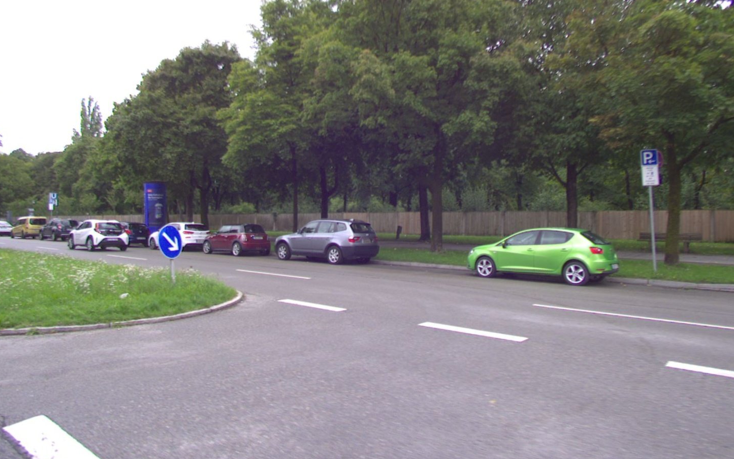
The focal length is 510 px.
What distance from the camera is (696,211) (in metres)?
29.8

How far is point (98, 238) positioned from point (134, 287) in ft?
54.2

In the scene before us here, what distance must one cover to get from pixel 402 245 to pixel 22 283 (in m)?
19.9

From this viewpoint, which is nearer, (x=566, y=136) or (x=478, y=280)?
(x=478, y=280)

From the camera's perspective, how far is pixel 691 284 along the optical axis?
1306 centimetres

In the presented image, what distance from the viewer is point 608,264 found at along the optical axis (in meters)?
12.7

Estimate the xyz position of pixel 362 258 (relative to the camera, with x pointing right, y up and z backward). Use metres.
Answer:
(-0.15, -1.02, -18.45)

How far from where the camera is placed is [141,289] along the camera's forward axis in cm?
832

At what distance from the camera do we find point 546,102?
20.7 metres

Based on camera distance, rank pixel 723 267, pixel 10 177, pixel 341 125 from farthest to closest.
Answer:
pixel 10 177
pixel 341 125
pixel 723 267

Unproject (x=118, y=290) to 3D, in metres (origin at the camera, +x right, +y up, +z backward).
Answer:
(-4.07, -0.97, -8.17)

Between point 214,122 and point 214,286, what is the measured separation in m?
19.5

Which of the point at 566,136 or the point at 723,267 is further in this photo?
the point at 566,136

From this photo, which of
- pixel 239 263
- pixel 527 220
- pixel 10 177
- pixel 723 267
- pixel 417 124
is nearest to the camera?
pixel 723 267

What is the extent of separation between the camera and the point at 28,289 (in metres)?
8.05

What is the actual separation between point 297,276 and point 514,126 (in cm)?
1160

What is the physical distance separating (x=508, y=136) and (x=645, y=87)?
25.4 feet

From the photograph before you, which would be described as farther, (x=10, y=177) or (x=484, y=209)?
(x=10, y=177)

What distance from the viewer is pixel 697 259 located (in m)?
18.4

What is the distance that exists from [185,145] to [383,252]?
12.5 m

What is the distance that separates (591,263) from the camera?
12699 mm

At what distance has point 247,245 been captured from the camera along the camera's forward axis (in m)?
21.8

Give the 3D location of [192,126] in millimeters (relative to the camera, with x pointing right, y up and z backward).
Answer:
(-9173, 5246, -26016)
